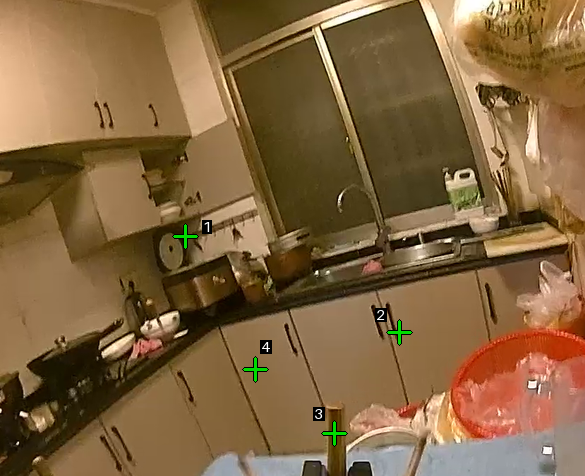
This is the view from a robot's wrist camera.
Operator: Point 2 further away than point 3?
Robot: yes
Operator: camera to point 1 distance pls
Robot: 2.43 m
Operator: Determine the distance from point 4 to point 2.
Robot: 0.65 m
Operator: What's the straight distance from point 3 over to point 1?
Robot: 2.41 m
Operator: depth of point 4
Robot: 1.80 m
